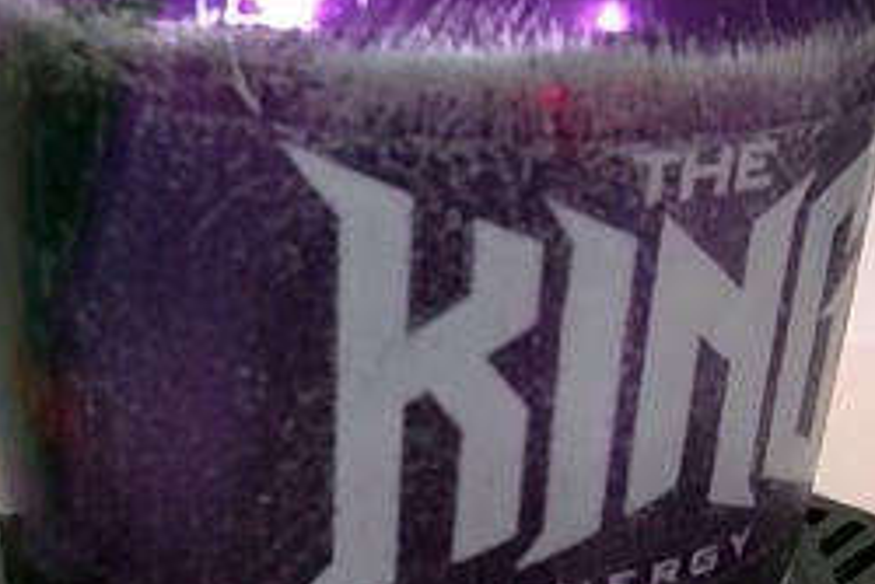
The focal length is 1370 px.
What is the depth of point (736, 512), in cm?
8.2
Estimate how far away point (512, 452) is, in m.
0.072
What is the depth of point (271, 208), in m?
0.065
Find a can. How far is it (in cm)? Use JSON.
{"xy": [425, 298], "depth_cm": 6.7}
